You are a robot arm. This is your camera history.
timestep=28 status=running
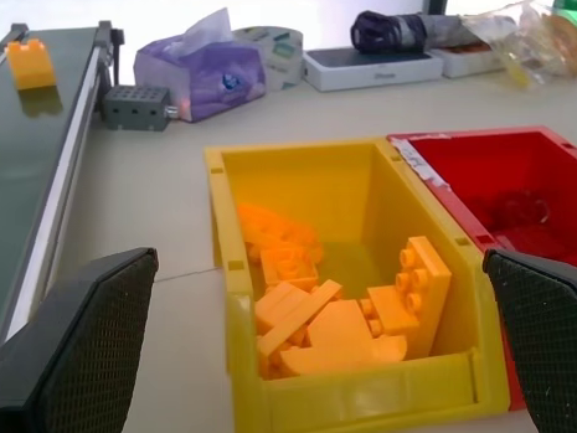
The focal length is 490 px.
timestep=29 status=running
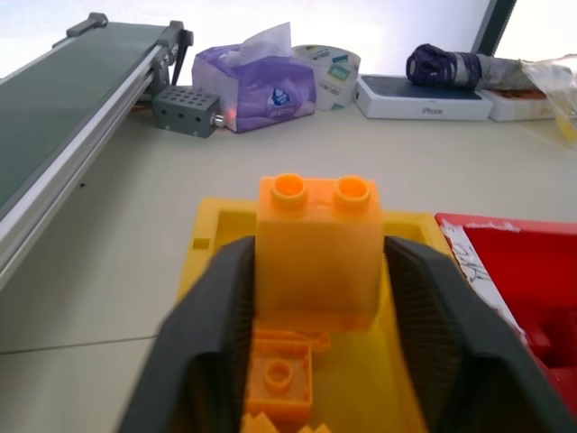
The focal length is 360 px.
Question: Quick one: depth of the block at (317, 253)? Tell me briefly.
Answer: The block at (317, 253) sits about 9.2 cm away.

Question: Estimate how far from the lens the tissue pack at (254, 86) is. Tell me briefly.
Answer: Looks like 38.8 cm.

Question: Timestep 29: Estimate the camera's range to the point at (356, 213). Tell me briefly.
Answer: Maybe 9.2 cm.

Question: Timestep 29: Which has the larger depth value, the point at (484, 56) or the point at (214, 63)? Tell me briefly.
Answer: The point at (484, 56), it's more distant.

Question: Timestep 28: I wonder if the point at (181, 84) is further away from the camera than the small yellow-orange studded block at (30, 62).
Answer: Yes

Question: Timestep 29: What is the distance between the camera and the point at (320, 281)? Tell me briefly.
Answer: 9.5 cm, roughly.

